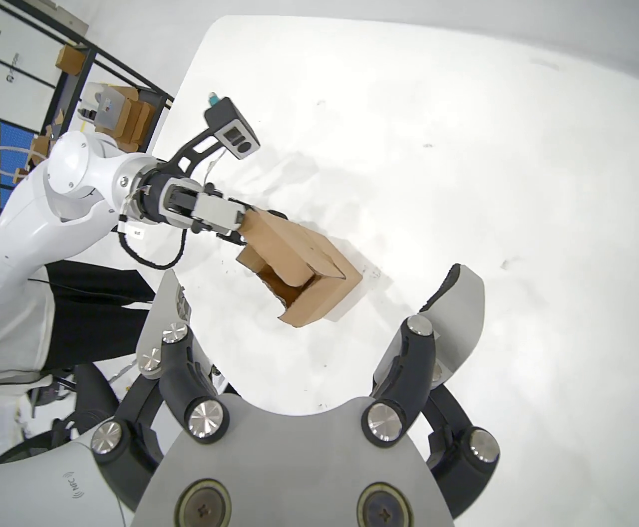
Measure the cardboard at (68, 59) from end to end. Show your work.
Real span ≈ 10.2 cm
Opposite edges: (58, 54), (81, 66)
Apparent span = √((81 - 58)² + (66 - 54)²) = 26 px
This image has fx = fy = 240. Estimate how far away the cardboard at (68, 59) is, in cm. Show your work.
Distance = focal length × real span / apparent span = 240 × 10.2 / 26 = 94.2 cm
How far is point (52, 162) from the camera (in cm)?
26.7
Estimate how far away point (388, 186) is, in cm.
30.8
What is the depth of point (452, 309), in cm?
8.5
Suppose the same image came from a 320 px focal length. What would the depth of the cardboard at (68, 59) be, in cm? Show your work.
Distance = focal length × real span / apparent span = 320 × 10.2 / 26 = 125.5 cm
